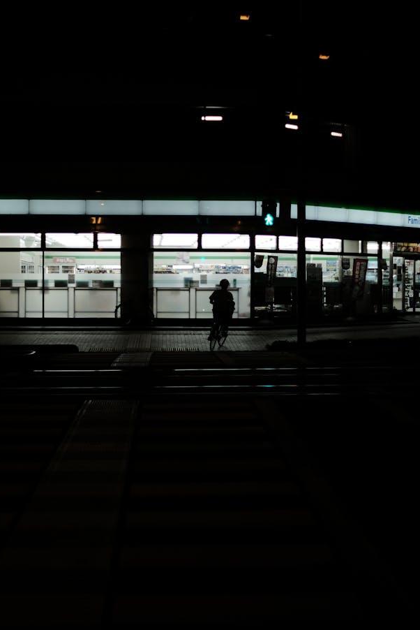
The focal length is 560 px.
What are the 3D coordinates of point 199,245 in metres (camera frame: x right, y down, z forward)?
(-0.38, -2.62, 21.24)

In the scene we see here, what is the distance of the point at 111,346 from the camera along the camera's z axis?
1631cm

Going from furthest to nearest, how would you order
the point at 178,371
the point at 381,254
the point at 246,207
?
1. the point at 381,254
2. the point at 246,207
3. the point at 178,371

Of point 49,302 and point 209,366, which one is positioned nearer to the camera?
point 209,366

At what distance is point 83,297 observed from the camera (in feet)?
71.2

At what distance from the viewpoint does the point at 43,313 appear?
854 inches

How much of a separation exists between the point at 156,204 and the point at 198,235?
6.42ft

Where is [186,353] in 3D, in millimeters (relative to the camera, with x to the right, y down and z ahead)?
(-595, 968, 14475)

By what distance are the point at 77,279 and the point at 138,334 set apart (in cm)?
389

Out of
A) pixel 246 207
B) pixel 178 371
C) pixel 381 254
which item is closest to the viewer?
pixel 178 371

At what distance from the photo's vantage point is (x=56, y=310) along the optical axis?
21.7 m

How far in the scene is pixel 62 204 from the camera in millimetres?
21018

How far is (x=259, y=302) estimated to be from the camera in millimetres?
22052

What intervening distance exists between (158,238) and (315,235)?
6.47m

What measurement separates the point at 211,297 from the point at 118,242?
7.41 metres

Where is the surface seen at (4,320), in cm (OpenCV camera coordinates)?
(-779, 19, 2165)

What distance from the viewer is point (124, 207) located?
69.1ft

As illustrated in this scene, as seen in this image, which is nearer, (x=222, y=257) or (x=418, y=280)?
(x=222, y=257)

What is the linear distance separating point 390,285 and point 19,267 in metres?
16.2

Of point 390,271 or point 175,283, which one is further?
point 390,271

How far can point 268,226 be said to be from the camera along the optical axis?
49.9ft

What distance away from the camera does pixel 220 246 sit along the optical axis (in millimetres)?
21471

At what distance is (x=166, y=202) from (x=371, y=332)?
9024 millimetres
